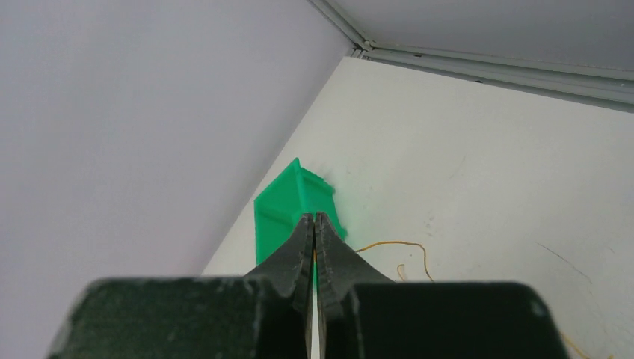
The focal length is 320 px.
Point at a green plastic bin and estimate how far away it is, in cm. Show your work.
Location: (276, 220)
Endpoints: (255, 217), (333, 194)
Apparent span = sqrt((333 - 255)**2 + (217 - 194)**2) = 81 px
True span ~ 13.4 cm
Depth = focal length * true span / apparent span = 320 * 13.4 / 81 = 52.9 cm
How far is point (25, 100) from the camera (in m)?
0.547
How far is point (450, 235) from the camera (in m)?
0.357
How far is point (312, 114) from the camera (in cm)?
71.7
